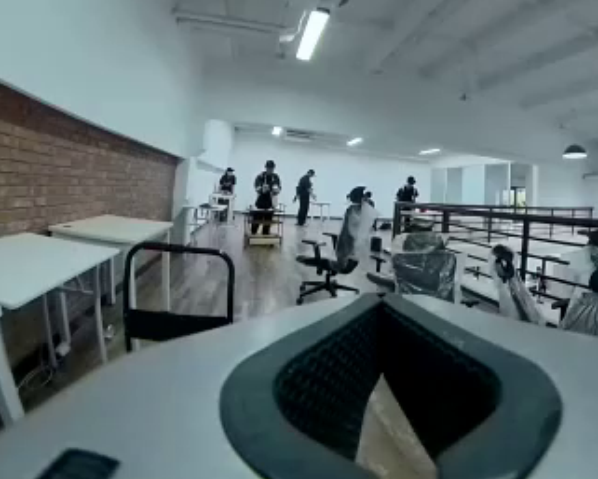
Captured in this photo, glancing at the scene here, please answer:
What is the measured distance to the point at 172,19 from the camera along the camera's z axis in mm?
2231

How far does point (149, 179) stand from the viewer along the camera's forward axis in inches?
124.97

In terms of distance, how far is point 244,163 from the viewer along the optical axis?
19.294 ft

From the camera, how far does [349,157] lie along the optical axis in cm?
576.7

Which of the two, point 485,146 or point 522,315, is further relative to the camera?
point 485,146

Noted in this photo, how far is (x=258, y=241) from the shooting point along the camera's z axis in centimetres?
521.9

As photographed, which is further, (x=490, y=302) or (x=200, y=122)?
(x=200, y=122)

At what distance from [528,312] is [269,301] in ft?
7.322

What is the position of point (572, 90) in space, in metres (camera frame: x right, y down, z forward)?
(4.752, -2.377, 2.935)

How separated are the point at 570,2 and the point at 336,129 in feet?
12.249

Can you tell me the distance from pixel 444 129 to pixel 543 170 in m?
2.494

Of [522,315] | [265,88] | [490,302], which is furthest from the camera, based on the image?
[265,88]

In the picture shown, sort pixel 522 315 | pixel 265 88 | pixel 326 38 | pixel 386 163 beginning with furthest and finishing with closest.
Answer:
pixel 386 163 > pixel 265 88 > pixel 326 38 > pixel 522 315

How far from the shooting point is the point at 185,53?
9.457ft

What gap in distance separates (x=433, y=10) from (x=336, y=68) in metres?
2.083

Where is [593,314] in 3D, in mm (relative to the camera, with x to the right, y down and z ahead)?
(1333, 473, 917)

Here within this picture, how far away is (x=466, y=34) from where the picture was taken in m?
2.624

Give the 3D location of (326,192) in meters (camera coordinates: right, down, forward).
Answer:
(0.568, -0.961, 5.866)

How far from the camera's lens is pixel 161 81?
249.1cm

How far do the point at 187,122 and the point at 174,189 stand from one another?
103.6 centimetres

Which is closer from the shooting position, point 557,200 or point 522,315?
point 522,315

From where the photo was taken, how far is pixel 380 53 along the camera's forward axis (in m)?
3.381

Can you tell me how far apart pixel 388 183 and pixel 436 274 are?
4.184m
